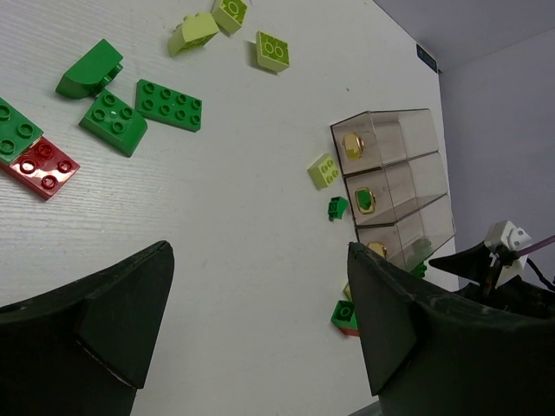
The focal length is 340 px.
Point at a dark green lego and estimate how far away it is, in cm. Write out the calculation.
Location: (99, 67)
Edge pixels: (68, 97), (115, 49)
Span in pixels = √((115 - 68)² + (97 - 49)²) = 67 px
Actual span ≈ 5.4 cm
Depth = focal length × actual span / span in pixels = 340 × 5.4 / 67 = 27.4 cm
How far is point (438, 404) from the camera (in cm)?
7.2
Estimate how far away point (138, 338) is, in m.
0.111
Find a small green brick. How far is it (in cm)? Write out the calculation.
Location: (159, 103)
Edge pixels: (136, 95), (200, 118)
Span in pixels = √((200 - 136)² + (118 - 95)²) = 68 px
Actual span ≈ 6.2 cm
Depth = focal length × actual span / span in pixels = 340 × 6.2 / 68 = 31.0 cm
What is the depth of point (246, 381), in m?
0.354
